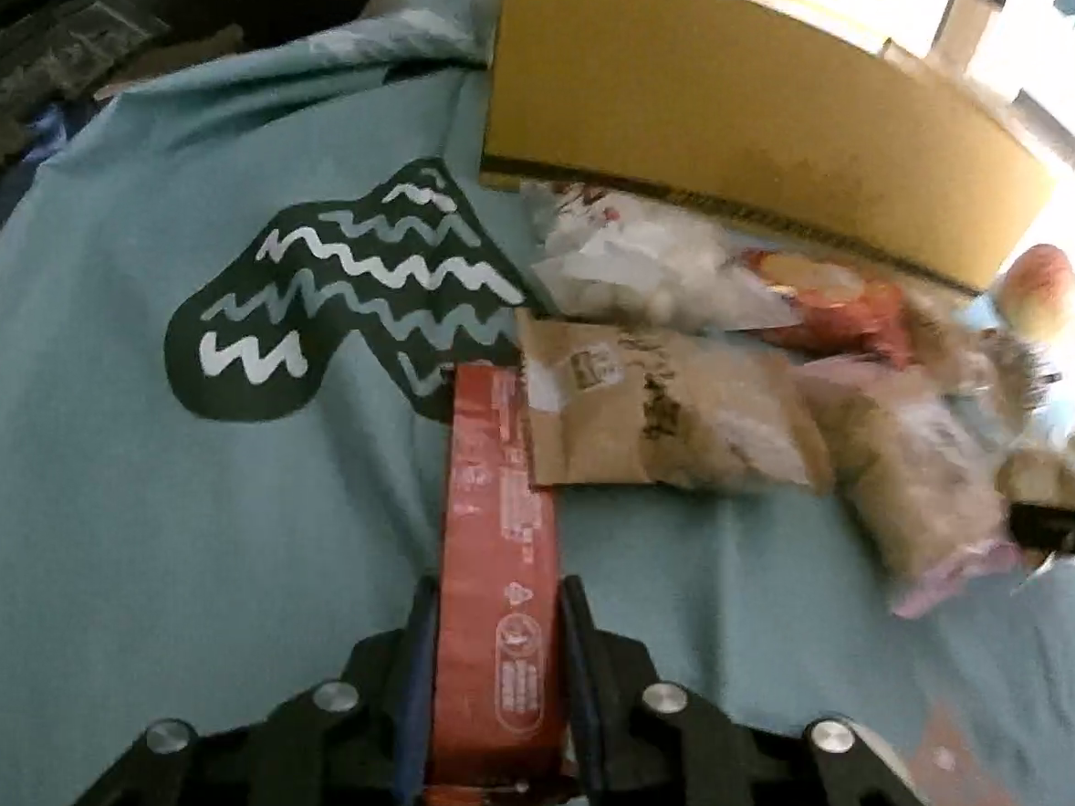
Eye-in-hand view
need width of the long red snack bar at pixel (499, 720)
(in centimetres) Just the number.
2.4

